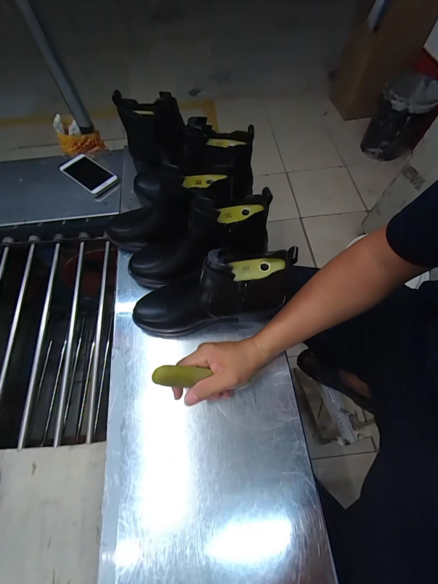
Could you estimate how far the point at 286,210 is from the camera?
148.6 centimetres

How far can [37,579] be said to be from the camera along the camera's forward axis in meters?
0.35

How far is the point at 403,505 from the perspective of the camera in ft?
1.42

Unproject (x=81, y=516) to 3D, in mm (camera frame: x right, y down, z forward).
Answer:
(-210, 344, 383)

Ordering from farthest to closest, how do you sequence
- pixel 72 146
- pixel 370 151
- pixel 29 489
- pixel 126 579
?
pixel 370 151
pixel 72 146
pixel 29 489
pixel 126 579

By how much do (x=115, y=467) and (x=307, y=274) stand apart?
0.55 m

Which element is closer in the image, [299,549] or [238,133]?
[299,549]

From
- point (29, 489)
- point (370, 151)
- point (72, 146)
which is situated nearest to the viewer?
point (29, 489)

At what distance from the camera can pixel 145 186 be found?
21.85 inches

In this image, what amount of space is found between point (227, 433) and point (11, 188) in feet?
2.46

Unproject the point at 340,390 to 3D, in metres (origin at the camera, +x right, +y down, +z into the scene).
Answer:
(0.367, 0.297, 0.757)

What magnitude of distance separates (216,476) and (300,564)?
13.8cm

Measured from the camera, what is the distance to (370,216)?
1233mm

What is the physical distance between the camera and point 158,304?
43.3 cm

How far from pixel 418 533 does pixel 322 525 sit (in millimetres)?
214

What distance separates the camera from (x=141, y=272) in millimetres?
465

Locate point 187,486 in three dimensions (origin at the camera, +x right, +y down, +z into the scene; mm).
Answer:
(-45, 277, 355)

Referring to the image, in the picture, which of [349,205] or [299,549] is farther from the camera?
[349,205]

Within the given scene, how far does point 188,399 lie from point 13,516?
0.34 m

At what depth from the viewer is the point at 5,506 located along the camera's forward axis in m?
0.39

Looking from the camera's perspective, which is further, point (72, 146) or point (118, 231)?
point (72, 146)

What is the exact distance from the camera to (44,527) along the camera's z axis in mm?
373

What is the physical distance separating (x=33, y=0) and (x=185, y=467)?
1.44m
